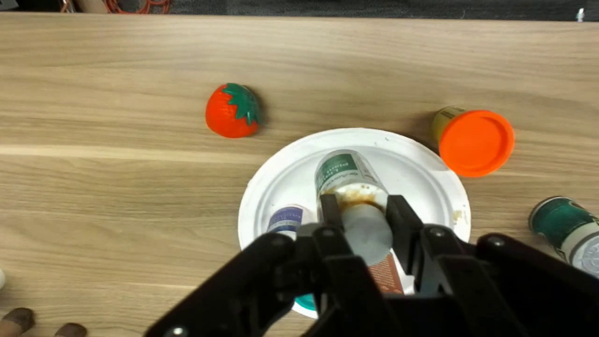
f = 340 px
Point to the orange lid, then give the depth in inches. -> column 477, row 142, 10.1 inches
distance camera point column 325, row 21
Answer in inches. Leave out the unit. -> 11.0
